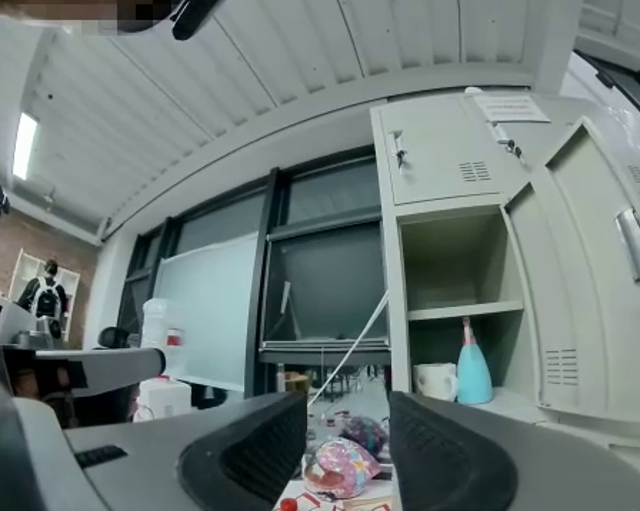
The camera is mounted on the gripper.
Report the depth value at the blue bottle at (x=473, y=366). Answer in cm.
The blue bottle at (x=473, y=366) sits about 35.6 cm away.
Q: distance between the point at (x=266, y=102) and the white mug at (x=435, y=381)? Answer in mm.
Roughly 2202 mm in a straight line.
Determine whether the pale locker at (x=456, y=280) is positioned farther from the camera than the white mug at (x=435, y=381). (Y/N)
Y
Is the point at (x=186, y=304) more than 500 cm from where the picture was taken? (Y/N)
N
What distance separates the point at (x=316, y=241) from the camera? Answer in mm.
Looks like 1595 mm.
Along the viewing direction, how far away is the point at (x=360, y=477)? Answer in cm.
Its depth is about 58.3 cm.
